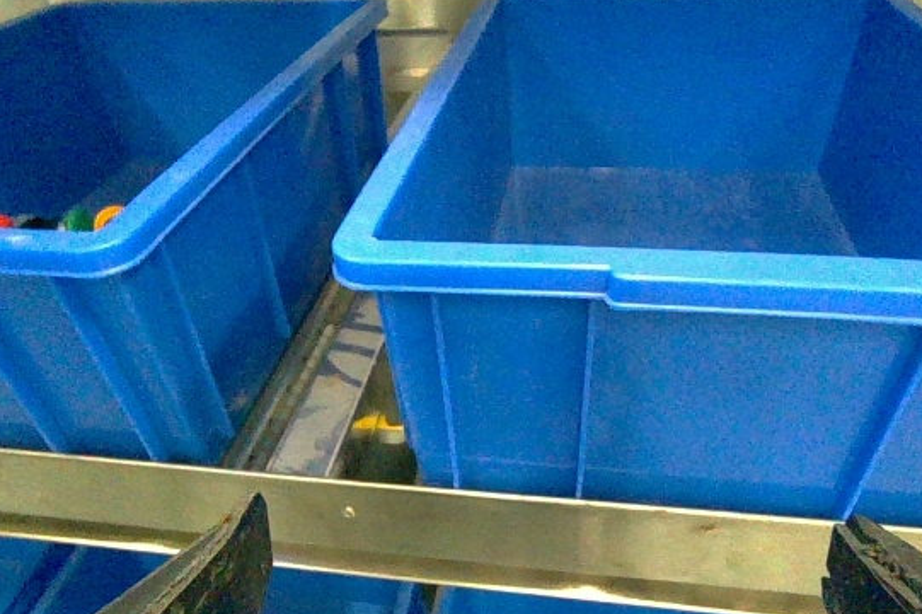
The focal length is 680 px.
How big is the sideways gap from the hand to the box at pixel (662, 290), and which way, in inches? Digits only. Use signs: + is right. 2.2
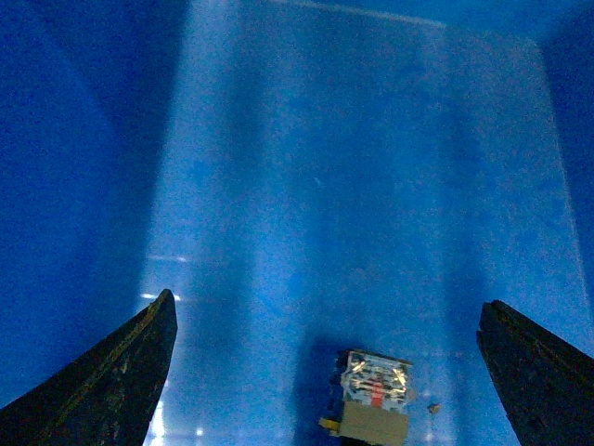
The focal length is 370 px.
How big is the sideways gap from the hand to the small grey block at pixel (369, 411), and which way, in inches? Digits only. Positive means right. 1.0
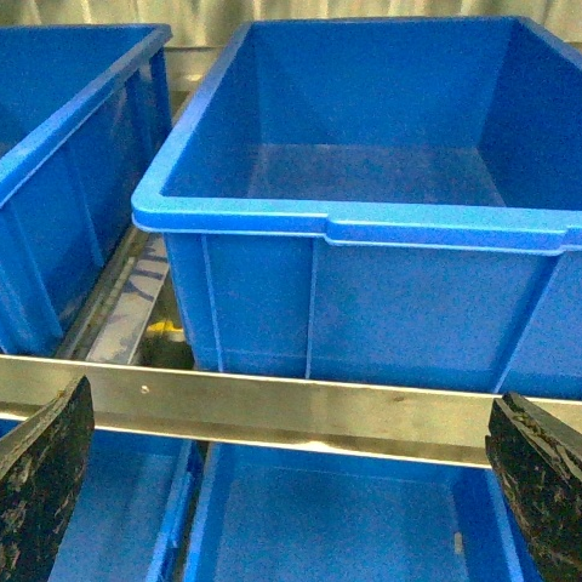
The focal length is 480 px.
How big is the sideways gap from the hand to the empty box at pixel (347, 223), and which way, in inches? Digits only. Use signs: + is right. 1.7
